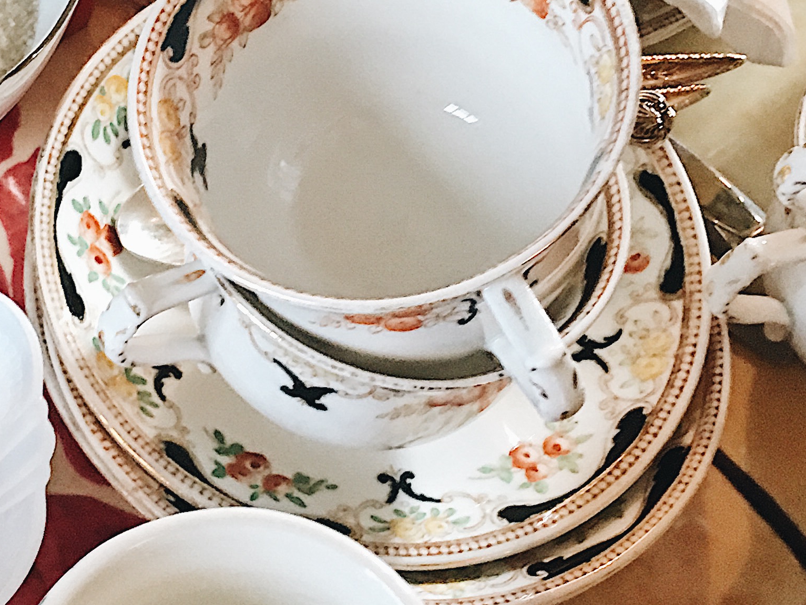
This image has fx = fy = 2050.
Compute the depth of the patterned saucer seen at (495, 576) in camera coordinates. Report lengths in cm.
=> 37.4 centimetres
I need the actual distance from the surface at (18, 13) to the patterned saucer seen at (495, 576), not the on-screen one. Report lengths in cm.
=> 15.6 centimetres
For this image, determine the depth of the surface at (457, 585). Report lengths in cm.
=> 37.3 centimetres
